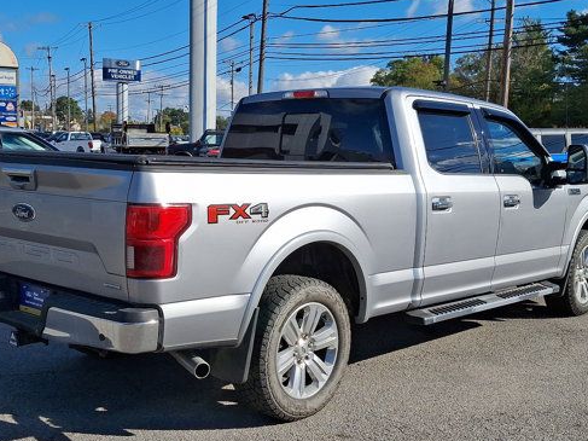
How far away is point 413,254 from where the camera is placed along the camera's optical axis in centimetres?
471

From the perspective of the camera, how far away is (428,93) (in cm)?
514

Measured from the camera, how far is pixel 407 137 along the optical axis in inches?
190

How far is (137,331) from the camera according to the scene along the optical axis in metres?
3.27

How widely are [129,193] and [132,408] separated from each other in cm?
162

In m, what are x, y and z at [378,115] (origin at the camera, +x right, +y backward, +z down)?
(0.59, -4.90, -0.73)

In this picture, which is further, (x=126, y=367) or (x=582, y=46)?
(x=582, y=46)

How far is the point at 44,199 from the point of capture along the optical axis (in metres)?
3.71

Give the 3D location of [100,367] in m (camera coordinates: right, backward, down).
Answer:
(-1.41, -4.95, 1.08)

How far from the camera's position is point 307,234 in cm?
397

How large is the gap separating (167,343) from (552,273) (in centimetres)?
412

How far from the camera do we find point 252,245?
370cm

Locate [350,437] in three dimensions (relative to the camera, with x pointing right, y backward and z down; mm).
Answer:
(322, -3897, 1234)

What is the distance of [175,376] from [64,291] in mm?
1395

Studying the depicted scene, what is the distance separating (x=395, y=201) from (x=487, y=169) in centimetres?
130

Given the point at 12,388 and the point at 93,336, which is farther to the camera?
the point at 12,388

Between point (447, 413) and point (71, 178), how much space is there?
267cm

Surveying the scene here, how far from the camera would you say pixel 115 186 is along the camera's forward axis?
11.0ft

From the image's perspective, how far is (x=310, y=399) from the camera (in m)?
4.12

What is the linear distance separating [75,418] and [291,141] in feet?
8.35

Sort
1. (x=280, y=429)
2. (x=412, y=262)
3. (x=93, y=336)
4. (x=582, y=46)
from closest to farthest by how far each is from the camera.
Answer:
(x=93, y=336) → (x=280, y=429) → (x=412, y=262) → (x=582, y=46)

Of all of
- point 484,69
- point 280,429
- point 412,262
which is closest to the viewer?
point 280,429

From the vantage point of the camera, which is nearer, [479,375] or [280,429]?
[280,429]
